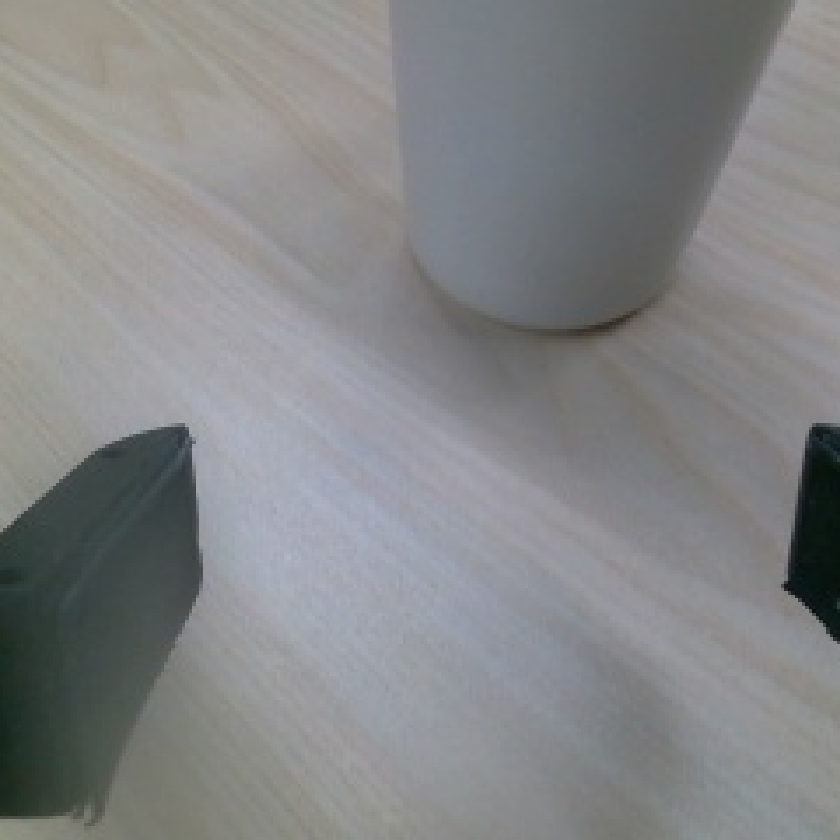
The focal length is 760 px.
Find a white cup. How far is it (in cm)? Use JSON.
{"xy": [572, 99], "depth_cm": 12.3}
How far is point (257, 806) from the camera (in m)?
0.129
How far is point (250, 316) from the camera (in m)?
0.186
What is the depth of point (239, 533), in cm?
15.6
